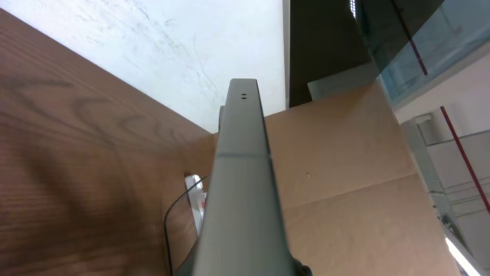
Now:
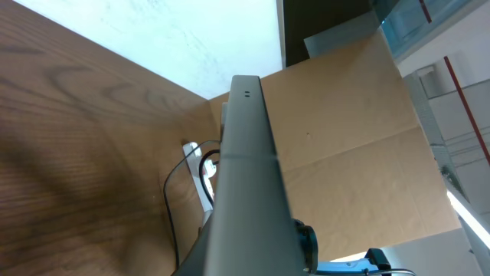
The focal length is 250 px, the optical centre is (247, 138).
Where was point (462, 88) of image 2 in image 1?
[459, 138]
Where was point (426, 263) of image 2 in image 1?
out of view
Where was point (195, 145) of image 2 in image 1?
[198, 178]
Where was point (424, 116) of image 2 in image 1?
[423, 163]
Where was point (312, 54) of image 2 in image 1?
[315, 97]
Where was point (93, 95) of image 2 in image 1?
[109, 125]
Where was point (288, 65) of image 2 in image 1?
[291, 106]
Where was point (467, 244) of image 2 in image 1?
out of view
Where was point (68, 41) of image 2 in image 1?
[95, 75]
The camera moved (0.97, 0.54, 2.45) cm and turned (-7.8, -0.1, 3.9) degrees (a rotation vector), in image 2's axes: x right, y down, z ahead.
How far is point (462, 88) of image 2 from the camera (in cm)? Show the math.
In image 1: (459, 138)
Lens distortion: small
Without the rotation = (459, 138) rotated by (7.8, 0.1, -3.9) degrees = (461, 89)
Parallax in x = 461 - 462 = -1 px, too small to triangulate
Depth ≈ 264.7 cm
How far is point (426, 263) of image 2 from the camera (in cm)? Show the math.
In image 1: out of view, so can't triangulate
Depth ≈ 299.9 cm
